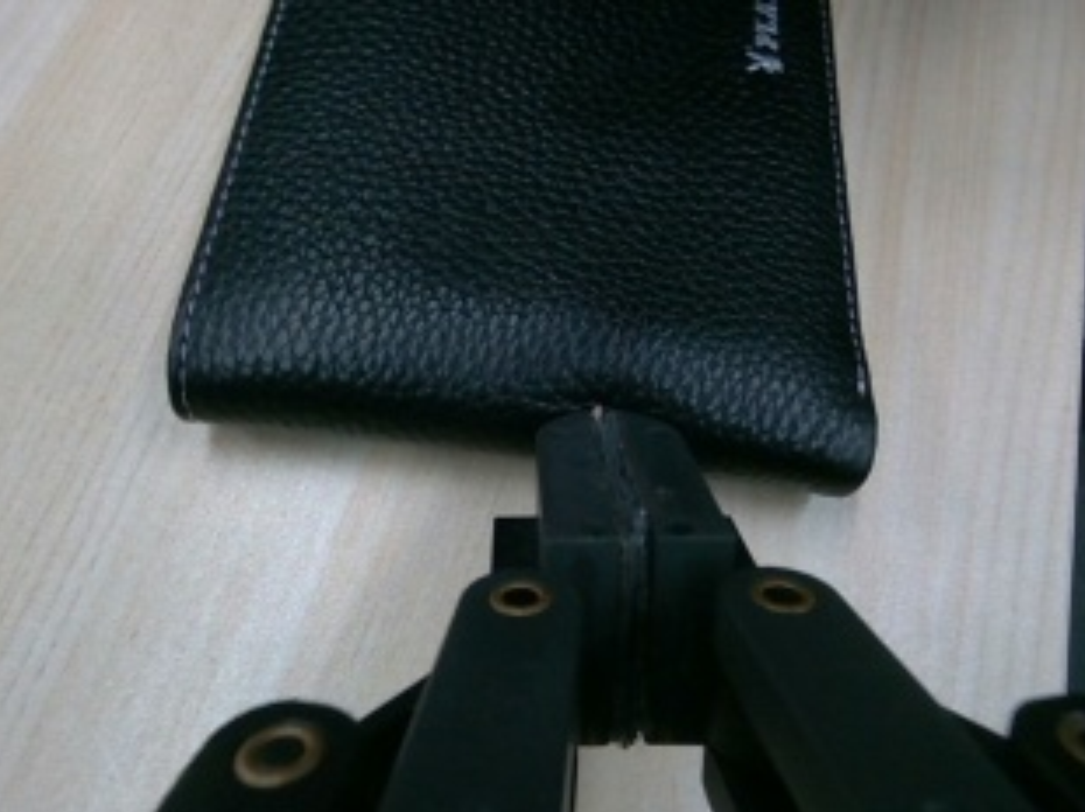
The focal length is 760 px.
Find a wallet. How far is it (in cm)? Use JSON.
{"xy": [530, 236], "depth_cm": 11.7}
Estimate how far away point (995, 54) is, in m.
0.160
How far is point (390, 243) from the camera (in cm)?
11.4
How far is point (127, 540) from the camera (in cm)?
11.1
